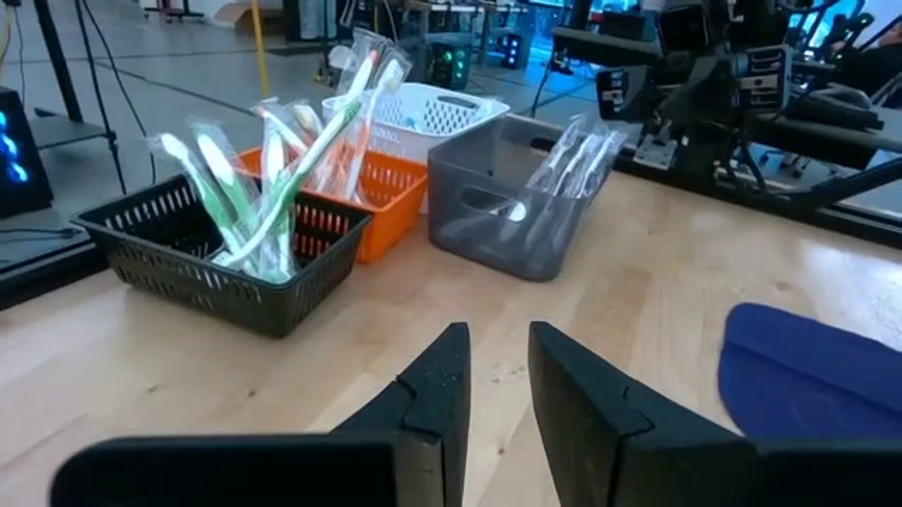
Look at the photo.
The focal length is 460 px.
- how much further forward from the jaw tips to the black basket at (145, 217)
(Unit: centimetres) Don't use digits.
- twenty-two centimetres
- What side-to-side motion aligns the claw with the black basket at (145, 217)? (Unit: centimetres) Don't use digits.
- left twenty-three centimetres
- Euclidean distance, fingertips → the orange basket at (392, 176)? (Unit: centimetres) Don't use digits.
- thirty-five centimetres
